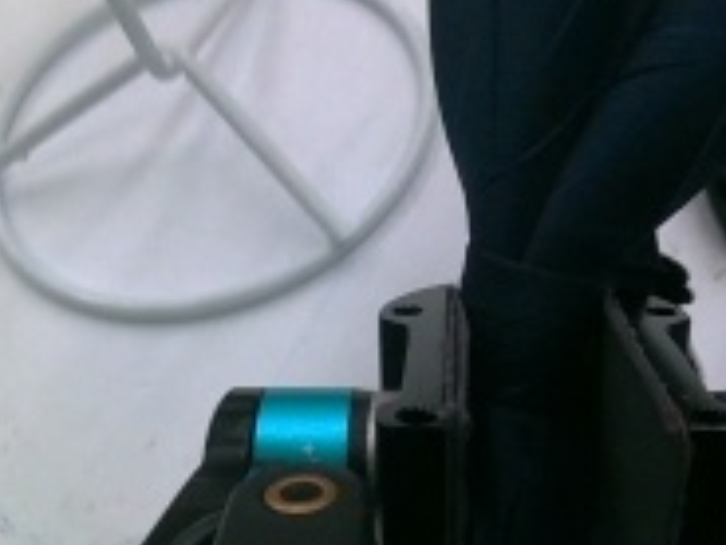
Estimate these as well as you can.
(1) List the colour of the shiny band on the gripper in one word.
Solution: Blue
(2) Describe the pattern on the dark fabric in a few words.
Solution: Plain, with folds and creases
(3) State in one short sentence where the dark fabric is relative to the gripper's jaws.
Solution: The dark fabric is between the gripper's jaws.
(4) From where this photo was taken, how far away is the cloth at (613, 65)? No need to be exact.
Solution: 82mm or so.
